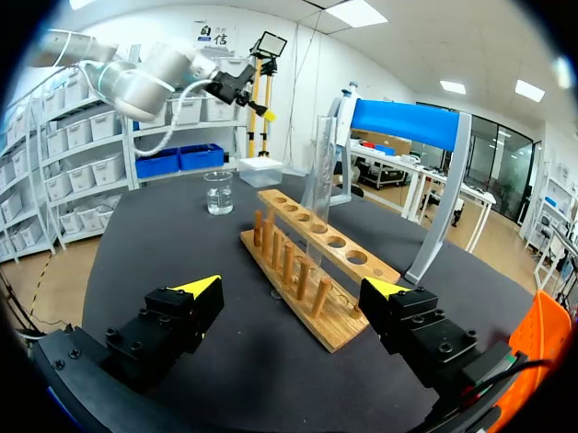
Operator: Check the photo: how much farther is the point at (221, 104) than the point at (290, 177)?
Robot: Around 75.3 cm deeper.
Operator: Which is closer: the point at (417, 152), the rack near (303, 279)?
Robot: The rack near (303, 279), by the look of it.
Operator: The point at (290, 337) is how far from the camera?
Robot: About 18.1 cm from the camera.
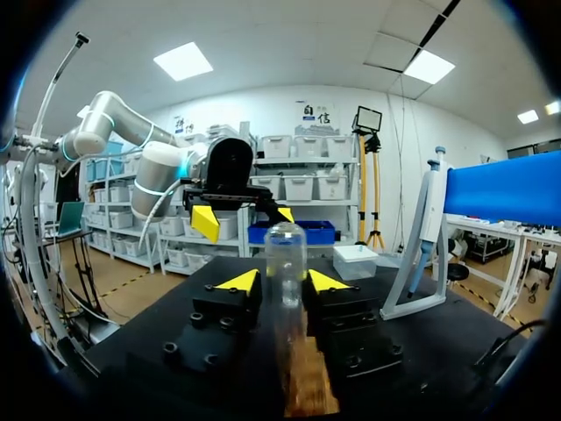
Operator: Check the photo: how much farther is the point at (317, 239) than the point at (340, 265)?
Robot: Around 121.2 cm deeper.
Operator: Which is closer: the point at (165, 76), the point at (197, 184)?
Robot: The point at (197, 184), by the look of it.
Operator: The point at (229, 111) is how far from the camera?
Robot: About 237.0 cm from the camera.
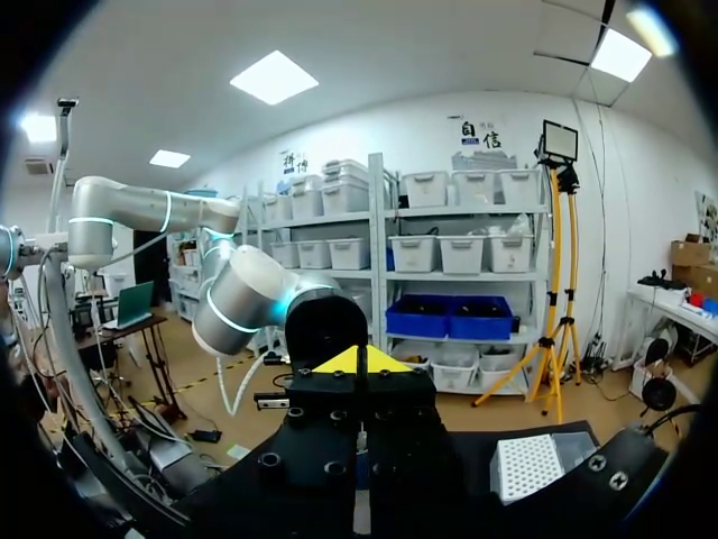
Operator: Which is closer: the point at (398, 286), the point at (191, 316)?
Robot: The point at (398, 286), by the look of it.
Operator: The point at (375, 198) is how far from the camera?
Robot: About 158.9 cm from the camera.
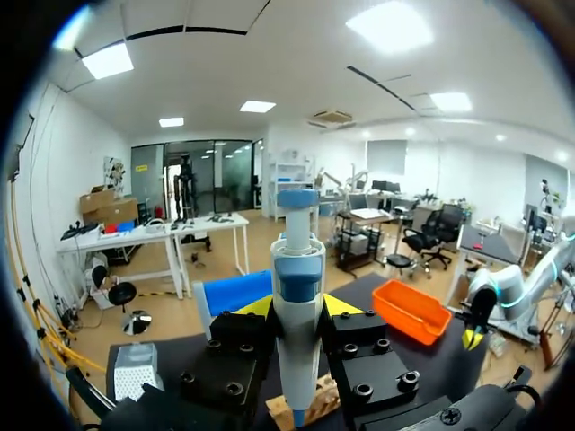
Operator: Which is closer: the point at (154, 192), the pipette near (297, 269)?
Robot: The pipette near (297, 269), by the look of it.
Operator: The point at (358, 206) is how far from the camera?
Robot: About 242.0 cm from the camera.
